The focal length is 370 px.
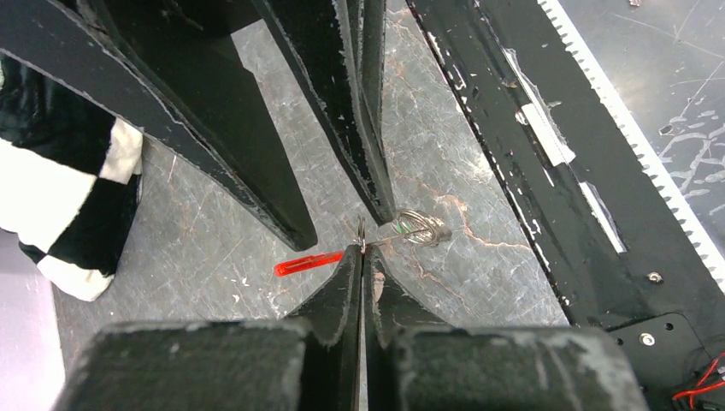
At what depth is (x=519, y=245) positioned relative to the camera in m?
0.364

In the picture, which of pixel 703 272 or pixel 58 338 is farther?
pixel 58 338

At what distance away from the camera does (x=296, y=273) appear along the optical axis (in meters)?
0.448

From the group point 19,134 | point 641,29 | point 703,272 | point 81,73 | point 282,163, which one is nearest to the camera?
point 81,73

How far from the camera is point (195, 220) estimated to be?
1.686 feet

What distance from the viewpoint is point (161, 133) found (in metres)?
0.087

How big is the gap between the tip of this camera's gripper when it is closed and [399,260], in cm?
26.1

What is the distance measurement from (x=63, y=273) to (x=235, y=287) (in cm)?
26.4

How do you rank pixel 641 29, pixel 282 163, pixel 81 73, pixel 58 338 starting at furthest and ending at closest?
pixel 58 338, pixel 641 29, pixel 282 163, pixel 81 73

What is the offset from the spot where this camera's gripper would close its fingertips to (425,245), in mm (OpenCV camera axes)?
(63, 23, 248)

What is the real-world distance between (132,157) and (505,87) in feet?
1.655

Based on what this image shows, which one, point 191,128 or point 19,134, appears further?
point 19,134

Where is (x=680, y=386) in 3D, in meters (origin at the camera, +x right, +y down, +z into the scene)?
(0.258, 0.148, 0.302)

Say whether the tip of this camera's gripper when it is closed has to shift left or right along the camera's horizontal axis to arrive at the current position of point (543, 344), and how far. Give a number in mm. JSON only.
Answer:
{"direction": "right", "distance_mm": 17}

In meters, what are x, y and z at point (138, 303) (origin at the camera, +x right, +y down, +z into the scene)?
(-0.336, 0.141, 0.534)

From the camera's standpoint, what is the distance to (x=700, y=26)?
1.080ft

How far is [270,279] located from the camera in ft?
1.508

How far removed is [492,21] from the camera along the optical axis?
0.397m

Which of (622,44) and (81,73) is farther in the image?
(622,44)

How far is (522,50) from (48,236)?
2.013 feet

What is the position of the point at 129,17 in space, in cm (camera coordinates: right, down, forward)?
(-4.9, -3.9, 7.5)

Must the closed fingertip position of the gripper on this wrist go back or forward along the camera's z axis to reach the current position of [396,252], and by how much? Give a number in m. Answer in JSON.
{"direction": "forward", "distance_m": 0.258}

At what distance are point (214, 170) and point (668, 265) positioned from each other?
0.376 metres

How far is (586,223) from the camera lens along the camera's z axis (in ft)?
1.127

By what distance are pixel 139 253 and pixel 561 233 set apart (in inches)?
22.02

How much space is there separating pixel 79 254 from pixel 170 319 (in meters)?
0.152

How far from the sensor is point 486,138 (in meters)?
0.387
